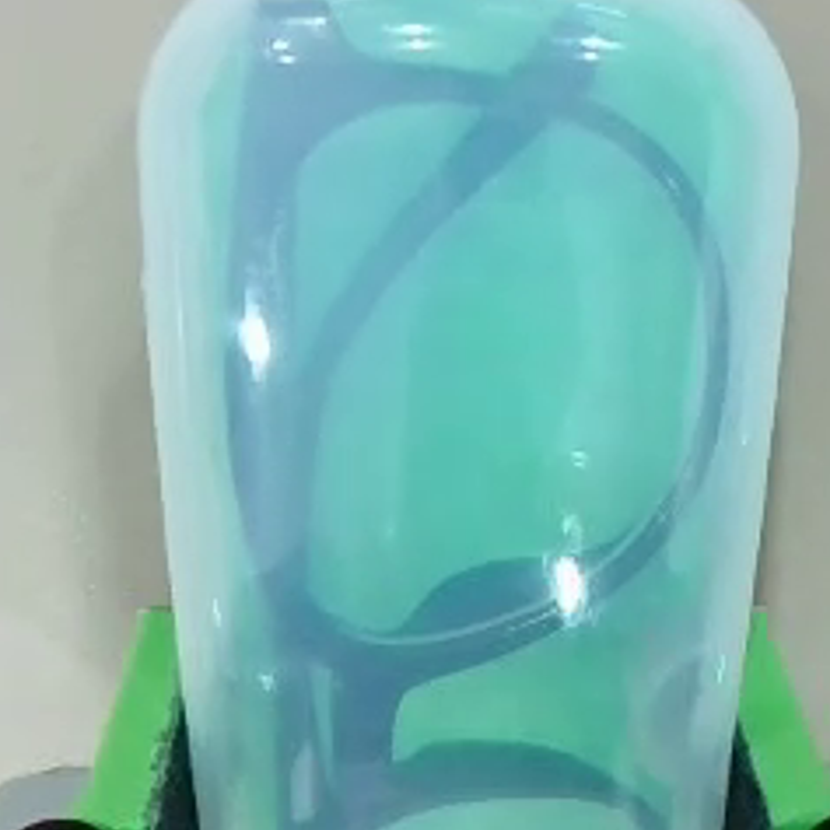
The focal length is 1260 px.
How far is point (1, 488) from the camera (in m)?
0.147
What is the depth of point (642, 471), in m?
0.112
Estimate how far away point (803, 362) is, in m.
0.146
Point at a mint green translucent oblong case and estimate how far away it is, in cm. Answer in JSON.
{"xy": [467, 176], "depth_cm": 10.5}
